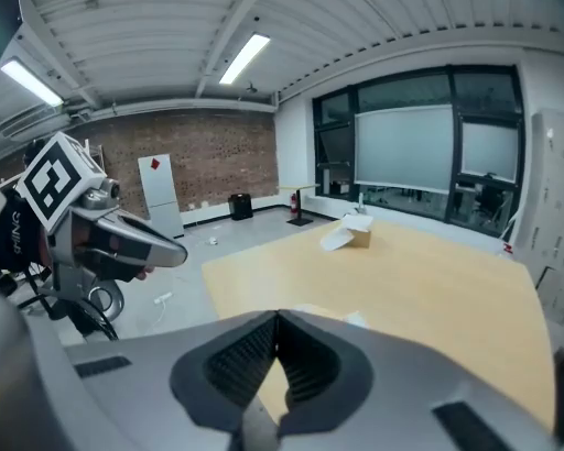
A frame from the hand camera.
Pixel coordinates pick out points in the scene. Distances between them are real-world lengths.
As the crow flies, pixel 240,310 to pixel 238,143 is 3677 millimetres.
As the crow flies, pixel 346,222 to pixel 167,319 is 1561 millimetres.
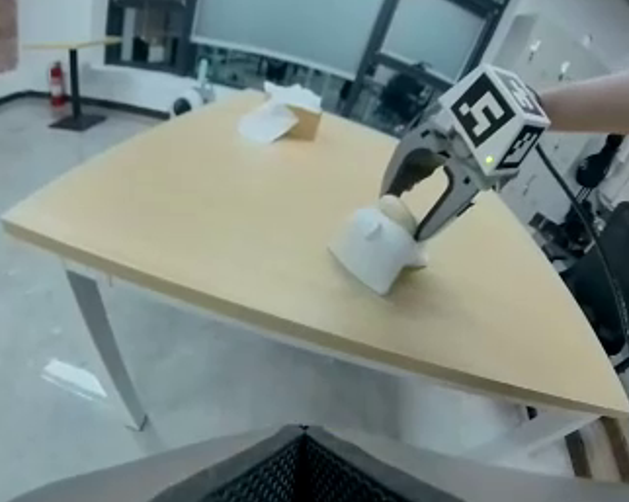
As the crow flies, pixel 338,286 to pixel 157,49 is 3310 millimetres.
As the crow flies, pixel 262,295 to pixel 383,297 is 147 millimetres.
